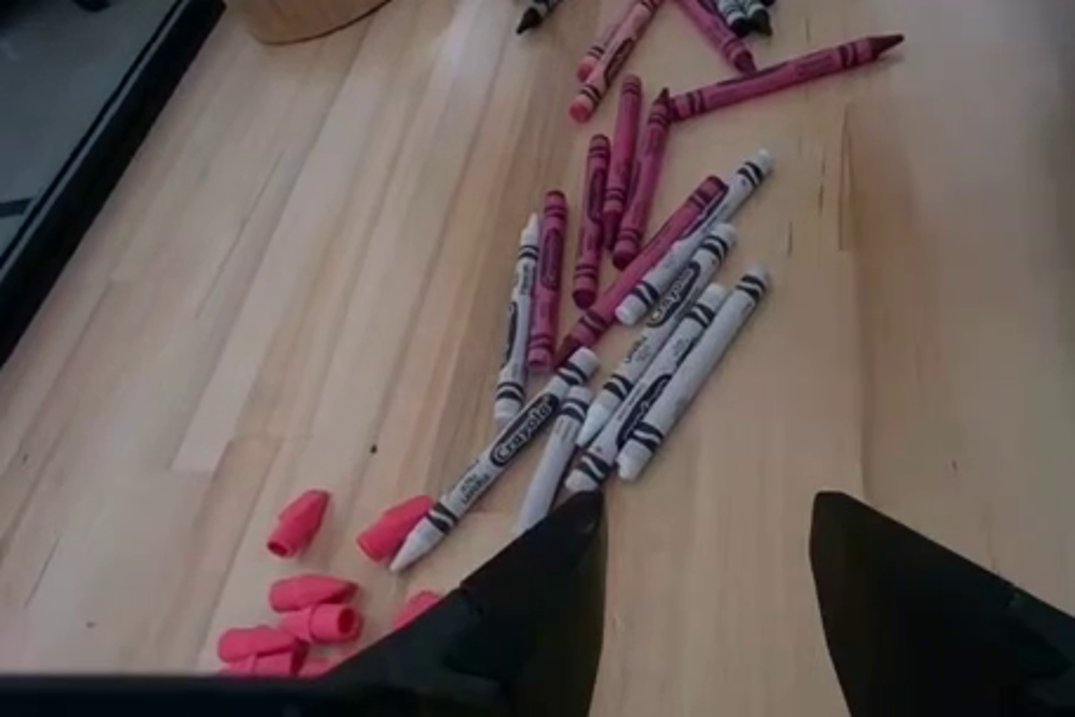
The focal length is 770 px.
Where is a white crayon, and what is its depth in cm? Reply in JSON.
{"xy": [670, 404], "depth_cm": 23.2}
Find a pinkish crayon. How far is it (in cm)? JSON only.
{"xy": [590, 225], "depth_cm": 28.3}
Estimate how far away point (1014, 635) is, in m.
0.066
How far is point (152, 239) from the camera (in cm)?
37.3
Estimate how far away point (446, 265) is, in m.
0.302
